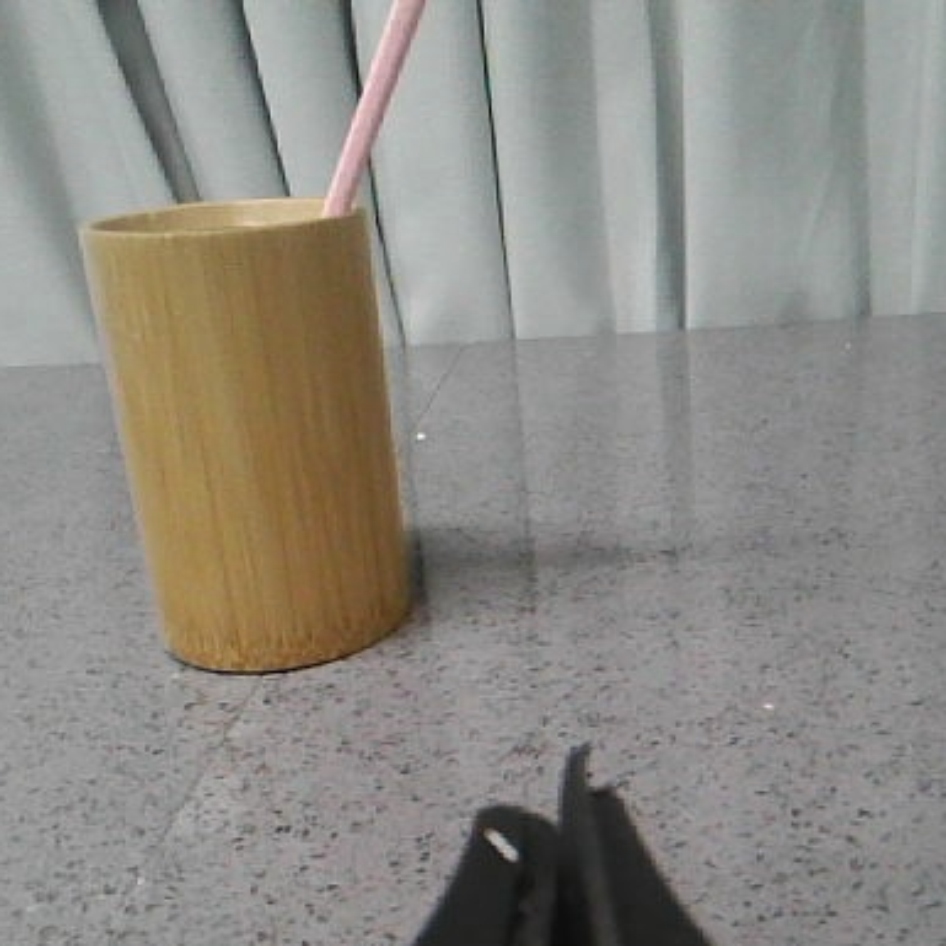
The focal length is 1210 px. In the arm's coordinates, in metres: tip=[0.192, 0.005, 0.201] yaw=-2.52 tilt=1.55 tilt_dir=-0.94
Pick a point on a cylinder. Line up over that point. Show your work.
Cylinder: pixel (254, 438)
Going straight down, the gripper lands: below the image
Error right in the image ≈ -0.085 m
Error up in the image ≈ 0.230 m
Image right, in the arm's axes = (cos(yaw), sin(yaw)) = (cos(-2.52), sin(-2.52)) = (-0.813, -0.582)
Image up, in the arm's axes = (-sin(yaw), cos(yaw)) = (0.582, -0.813)
Move = error right × image right + error up × image up = -0.085 × (-0.813, -0.582) + 0.230 × (0.582, -0.813) = (0.203, -0.138) m
Target = tip + move = (0.192, 0.005) + (0.203, -0.138) = (0.395, -0.133) m
Distance to move = √(0.203² + (-0.138)²) = 0.245 m
Already lined up (within 0.02 m)? 0.245 ≥ 0.02, so no
